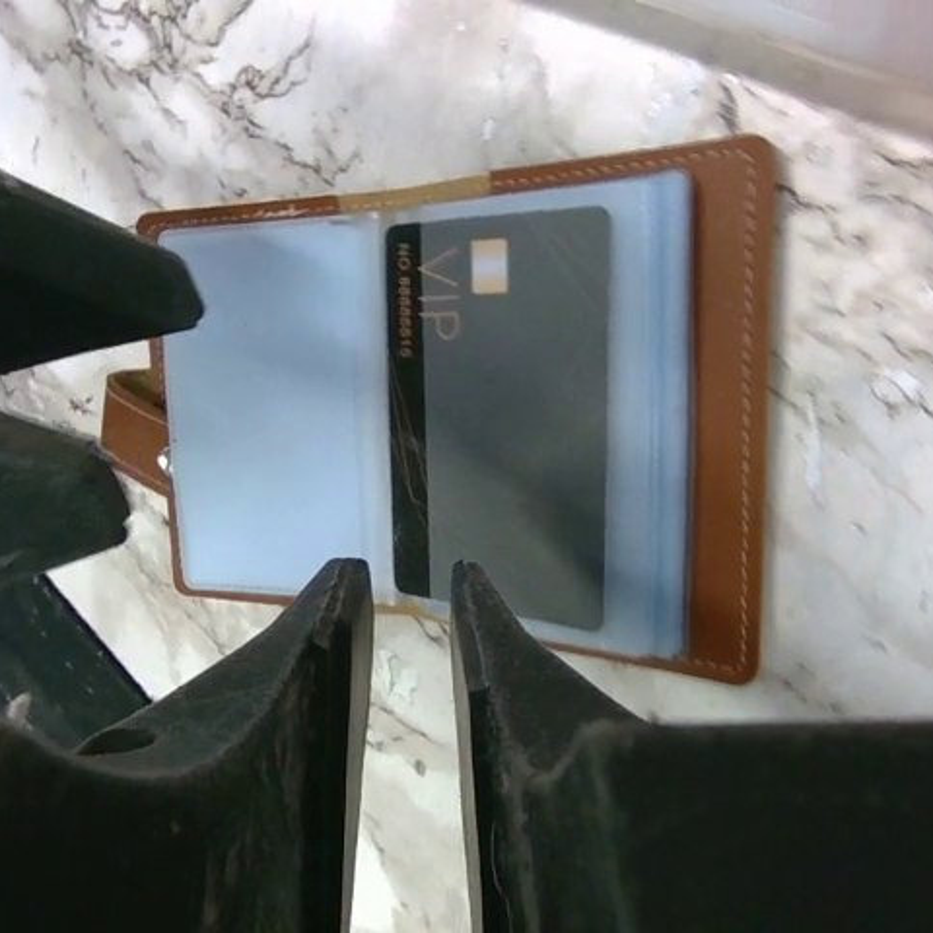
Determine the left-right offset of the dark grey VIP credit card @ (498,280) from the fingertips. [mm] Right by 18mm.
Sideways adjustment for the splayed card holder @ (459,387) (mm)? Right by 10mm.
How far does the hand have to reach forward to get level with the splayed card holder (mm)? ~51mm.
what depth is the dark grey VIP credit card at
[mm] ~175mm.
